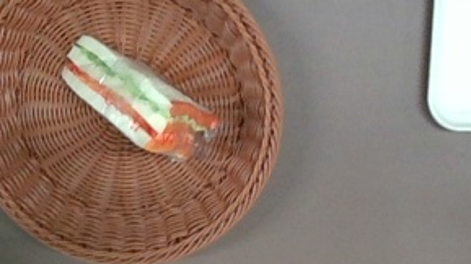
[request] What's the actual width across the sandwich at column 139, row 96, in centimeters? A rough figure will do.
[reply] 5 centimeters
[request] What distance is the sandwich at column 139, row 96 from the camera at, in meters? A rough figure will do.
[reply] 0.51 meters
